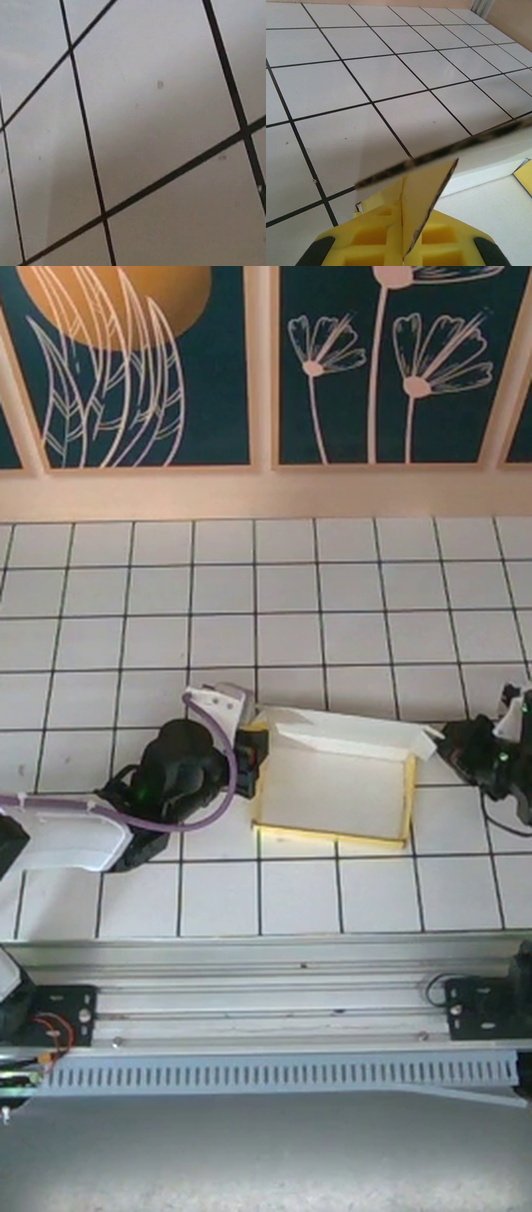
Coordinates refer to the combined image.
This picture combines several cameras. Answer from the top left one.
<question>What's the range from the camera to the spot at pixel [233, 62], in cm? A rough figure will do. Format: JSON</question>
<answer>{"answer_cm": 19}</answer>
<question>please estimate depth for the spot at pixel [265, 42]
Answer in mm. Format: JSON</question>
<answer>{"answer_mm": 182}</answer>
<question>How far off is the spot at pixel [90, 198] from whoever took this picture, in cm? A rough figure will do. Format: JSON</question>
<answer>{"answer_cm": 27}</answer>
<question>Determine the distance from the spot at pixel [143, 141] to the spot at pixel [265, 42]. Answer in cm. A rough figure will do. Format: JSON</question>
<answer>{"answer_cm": 8}</answer>
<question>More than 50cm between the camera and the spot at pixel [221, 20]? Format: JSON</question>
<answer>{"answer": false}</answer>
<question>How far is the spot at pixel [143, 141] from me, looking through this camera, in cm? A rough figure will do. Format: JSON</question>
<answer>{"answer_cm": 23}</answer>
